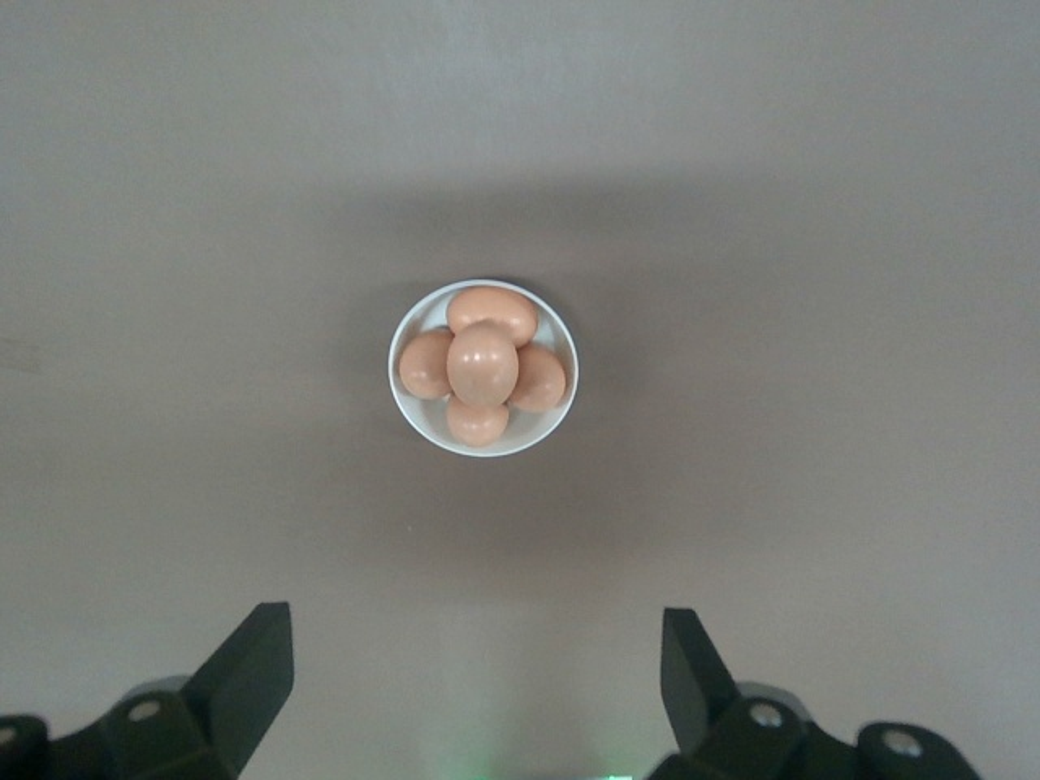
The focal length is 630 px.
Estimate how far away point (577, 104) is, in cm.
37.7
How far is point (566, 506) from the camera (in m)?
0.494
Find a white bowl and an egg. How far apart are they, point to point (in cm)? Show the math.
White bowl: at (428, 415), depth ≈ 41.8 cm
Egg: at (496, 304), depth ≈ 38.4 cm
Offset across the image ≈ 8.3 cm
Depth offset = 41.8 − 38.4 = 3.4 cm
Straight-line distance = √(offset across the image² + depth offset²) = √(8.3² + 3.4²) = 9.0 cm
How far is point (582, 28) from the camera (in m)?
0.361
